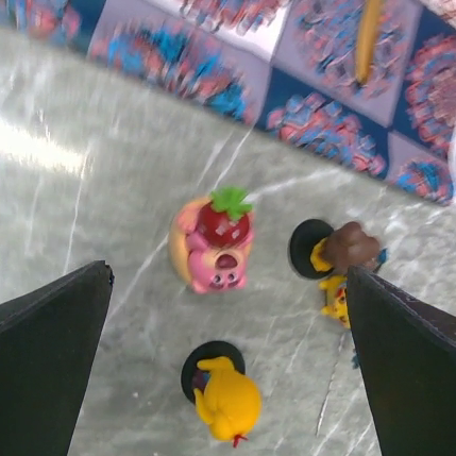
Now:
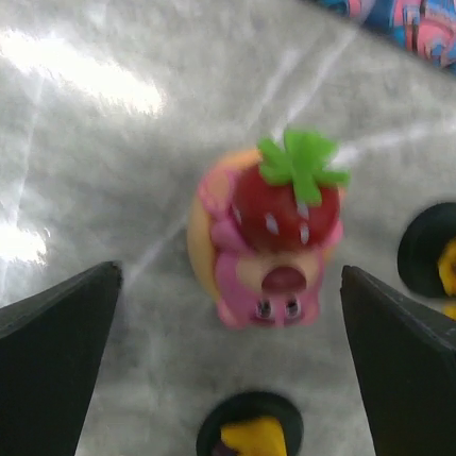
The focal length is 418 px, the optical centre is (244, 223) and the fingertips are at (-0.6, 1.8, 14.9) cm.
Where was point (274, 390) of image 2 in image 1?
[224, 339]
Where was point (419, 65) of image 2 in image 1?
[286, 147]
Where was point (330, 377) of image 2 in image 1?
[257, 328]
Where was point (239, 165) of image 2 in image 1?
[198, 204]
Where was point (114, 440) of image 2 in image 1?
[130, 380]
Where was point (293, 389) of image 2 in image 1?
[236, 338]
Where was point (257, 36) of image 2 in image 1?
[198, 138]
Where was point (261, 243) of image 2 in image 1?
[213, 243]
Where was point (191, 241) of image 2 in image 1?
[173, 249]
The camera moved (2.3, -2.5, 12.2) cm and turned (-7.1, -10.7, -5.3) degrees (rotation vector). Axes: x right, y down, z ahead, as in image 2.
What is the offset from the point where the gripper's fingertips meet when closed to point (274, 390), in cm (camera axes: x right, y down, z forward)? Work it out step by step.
Match in image 1: (224, 339)
Lens distortion: small
Without the rotation = (224, 339) rotated by (7.1, 10.7, 5.3) degrees = (294, 287)
Parallax in y = 287 - 390 = -103 px
Pixels from centre = 287 - 223 = 64 px
Depth = (focal length * move down - pixels from centre * move ahead) / parallax = (418 * (-2.5) - 64 * 12.2) / (-103) = (-1045 - 780.8) / (-103) = -1825.8 / (-103) = 17.7 cm
Right of the camera = (x - centre x) * depth / focal length = (274 - 244) * 17.7 / 418 = 1.3 cm
Down from the camera = (y - centre y) * depth / focal length = (390 - 223) * 17.7 / 418 = 7.1 cm
Offset = (right, down, depth) - fingertips = (1.3, 7.1, 17.7) - (-0.6, 1.8, 14.9) = (1.9, 5.3, 2.8) cm
If I closed now, would that point be between the fingertips? no
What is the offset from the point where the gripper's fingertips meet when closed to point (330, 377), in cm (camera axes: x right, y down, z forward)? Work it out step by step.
Match in image 1: (257, 328)
Lens distortion: small
Without the rotation = (257, 328) rotated by (7.1, 10.7, 5.3) degrees = (328, 280)
Parallax in y = 280 - 377 = -97 px
Pixels from centre = 280 - 223 = 57 px
Depth = (focal length * move down - pixels from centre * move ahead) / parallax = (418 * (-2.5) - 57 * 12.2) / (-97) = (-1045 - 695.4) / (-97) = -1740.4 / (-97) = 17.9 cm
Right of the camera = (x - centre x) * depth / focal length = (330 - 244) * 17.9 / 418 = 3.7 cm
Down from the camera = (y - centre y) * depth / focal length = (377 - 223) * 17.9 / 418 = 6.6 cm
Offset = (right, down, depth) - fingertips = (3.7, 6.6, 17.9) - (-0.6, 1.8, 14.9) = (4.3, 4.8, 3.0) cm
If I closed now, would that point be between the fingertips? no
